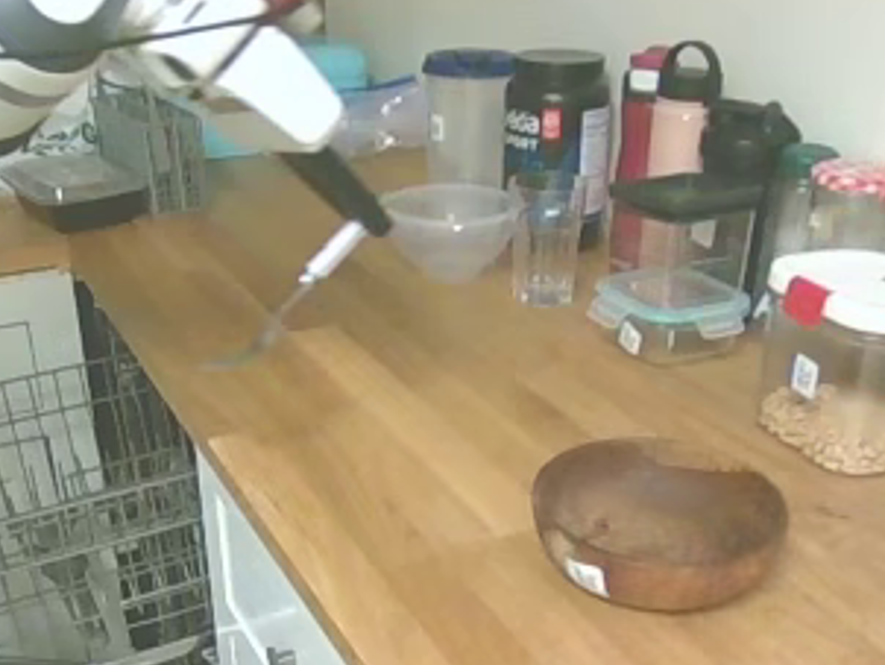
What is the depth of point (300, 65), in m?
0.728
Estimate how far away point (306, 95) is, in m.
0.732
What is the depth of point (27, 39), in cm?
65.8
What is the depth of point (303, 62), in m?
0.728
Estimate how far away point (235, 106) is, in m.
0.803
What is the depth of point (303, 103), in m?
0.733
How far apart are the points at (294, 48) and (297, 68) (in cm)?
1.3
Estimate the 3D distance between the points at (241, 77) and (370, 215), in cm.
17.2
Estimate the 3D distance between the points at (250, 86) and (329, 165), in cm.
12.0
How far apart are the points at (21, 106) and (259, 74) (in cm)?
15.0
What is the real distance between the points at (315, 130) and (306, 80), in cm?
3.1
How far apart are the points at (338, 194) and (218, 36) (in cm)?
16.2
